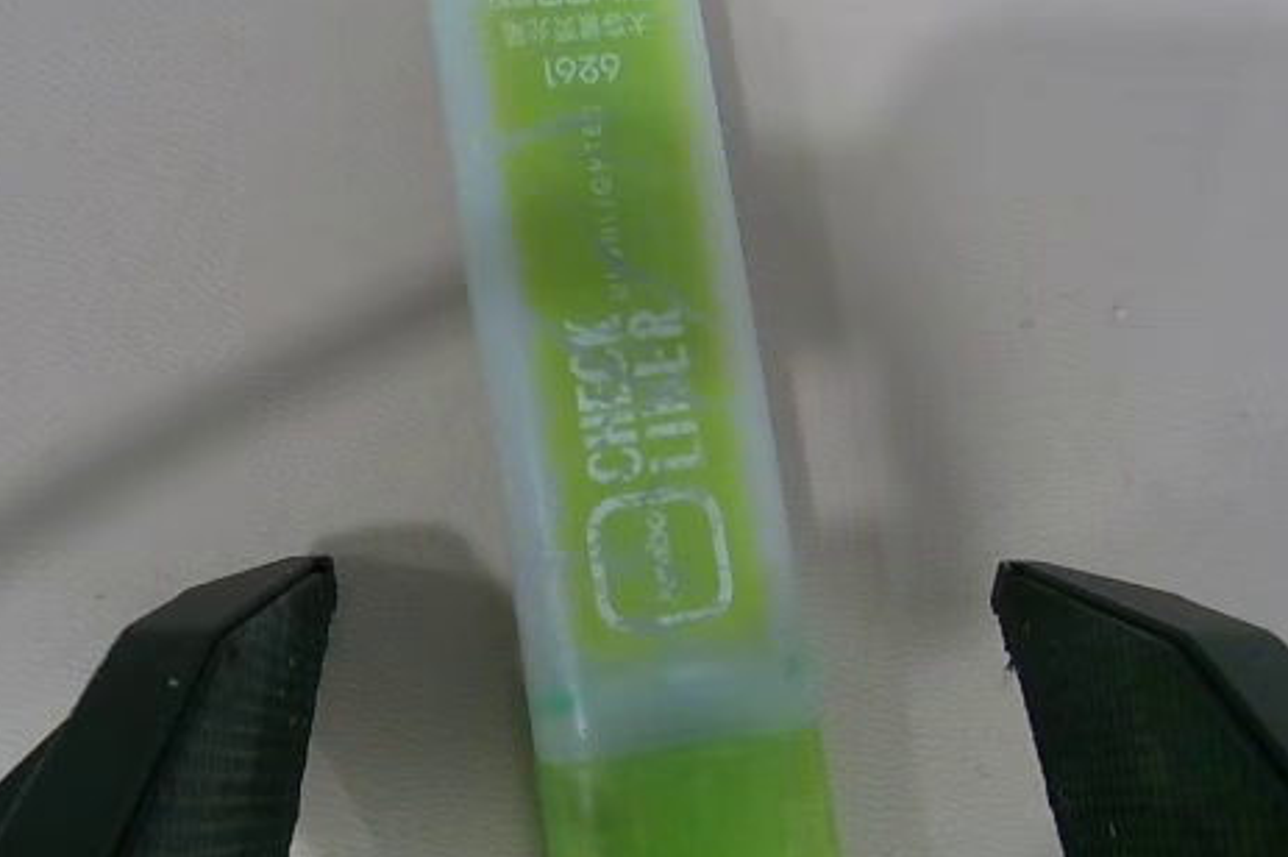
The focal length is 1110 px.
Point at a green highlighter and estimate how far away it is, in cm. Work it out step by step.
Location: (685, 783)
Opposite edges: (516, 538), (780, 495)
Apparent size = sqrt((780 - 516)^2 + (538 - 495)^2) = 267 px
Actual size: about 2.2 cm
Depth = focal length * actual size / apparent size = 1110 * 2.2 / 267 = 9.1 cm
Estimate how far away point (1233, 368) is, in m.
0.116
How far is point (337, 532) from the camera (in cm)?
10.4
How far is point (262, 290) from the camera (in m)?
0.105
